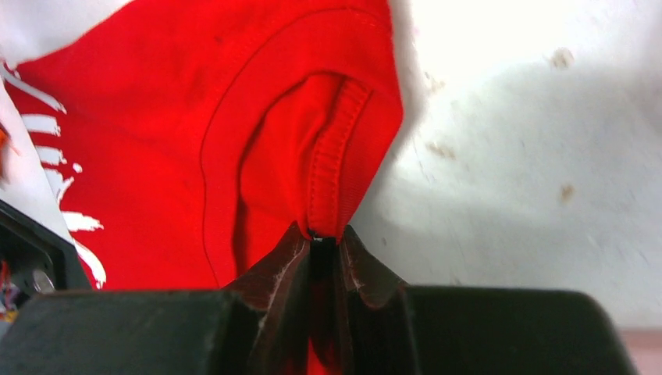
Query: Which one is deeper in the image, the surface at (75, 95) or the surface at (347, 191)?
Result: The surface at (75, 95).
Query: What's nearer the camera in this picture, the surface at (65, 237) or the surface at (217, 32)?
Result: The surface at (217, 32).
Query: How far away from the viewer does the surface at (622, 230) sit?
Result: ~0.106 meters.
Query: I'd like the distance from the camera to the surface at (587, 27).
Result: ~0.097 meters.
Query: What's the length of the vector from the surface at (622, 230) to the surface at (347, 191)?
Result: ~0.089 meters.
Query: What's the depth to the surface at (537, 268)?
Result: ~0.120 meters.
